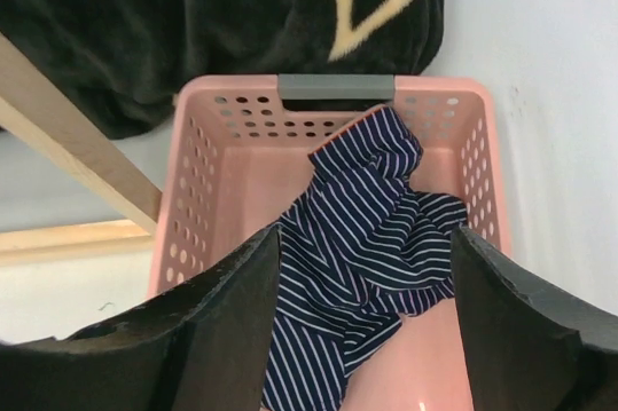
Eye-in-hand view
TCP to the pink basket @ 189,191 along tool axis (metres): 0.121
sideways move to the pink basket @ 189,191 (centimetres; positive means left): 11.8
